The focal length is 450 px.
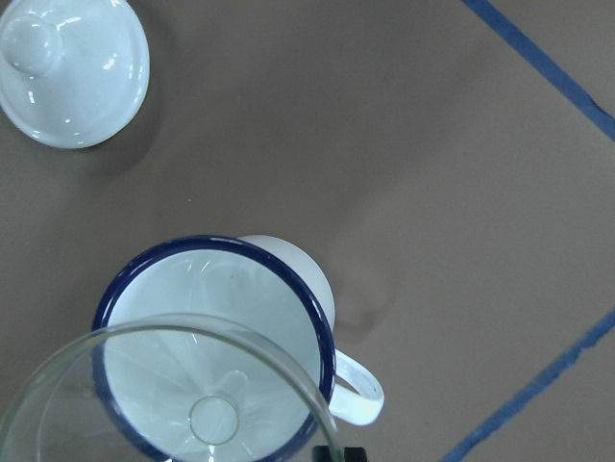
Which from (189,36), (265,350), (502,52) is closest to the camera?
(265,350)

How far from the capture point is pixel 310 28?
0.273 meters

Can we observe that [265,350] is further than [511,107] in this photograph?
No

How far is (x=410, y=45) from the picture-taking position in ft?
0.874

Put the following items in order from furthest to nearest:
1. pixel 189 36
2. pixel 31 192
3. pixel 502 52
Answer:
pixel 31 192 → pixel 189 36 → pixel 502 52

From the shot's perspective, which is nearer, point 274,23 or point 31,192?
point 274,23

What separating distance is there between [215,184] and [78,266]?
0.112 m

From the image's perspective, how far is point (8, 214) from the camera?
1.010 ft

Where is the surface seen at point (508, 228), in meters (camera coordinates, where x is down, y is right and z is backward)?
(-0.003, 0.121, -0.267)

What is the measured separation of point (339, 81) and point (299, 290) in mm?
144

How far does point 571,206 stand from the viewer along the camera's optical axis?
0.859 feet

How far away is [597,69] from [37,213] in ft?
1.192

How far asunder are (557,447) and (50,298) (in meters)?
0.346

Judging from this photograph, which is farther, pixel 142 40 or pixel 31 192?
pixel 31 192

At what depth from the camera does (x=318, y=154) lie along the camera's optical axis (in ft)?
0.912

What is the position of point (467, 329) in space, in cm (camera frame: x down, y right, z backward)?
(6.0, 9.9, -27.5)

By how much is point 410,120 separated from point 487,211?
7.1cm

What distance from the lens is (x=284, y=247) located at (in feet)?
0.897

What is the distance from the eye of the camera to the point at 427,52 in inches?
10.45

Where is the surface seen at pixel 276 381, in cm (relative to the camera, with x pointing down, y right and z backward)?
(6.4, -1.3, -19.2)

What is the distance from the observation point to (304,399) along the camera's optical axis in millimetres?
187

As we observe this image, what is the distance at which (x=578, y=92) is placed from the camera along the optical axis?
0.256 meters

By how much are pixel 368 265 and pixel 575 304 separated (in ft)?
0.409
